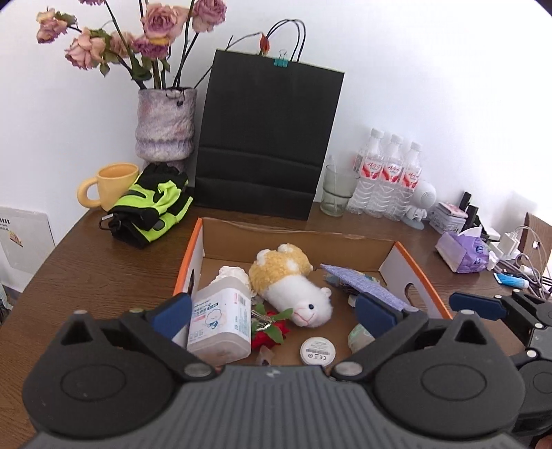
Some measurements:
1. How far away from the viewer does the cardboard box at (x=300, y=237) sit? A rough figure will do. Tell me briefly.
About 15 inches.
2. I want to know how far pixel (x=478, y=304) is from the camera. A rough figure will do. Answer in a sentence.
Pixel (x=478, y=304) sits about 6 inches away.
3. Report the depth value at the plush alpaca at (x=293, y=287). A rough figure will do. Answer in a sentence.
It's roughly 12 inches from the lens.
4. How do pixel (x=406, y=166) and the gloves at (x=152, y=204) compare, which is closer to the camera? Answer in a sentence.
The gloves at (x=152, y=204) are closest.
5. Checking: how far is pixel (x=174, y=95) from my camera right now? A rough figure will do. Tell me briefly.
Around 16 inches.
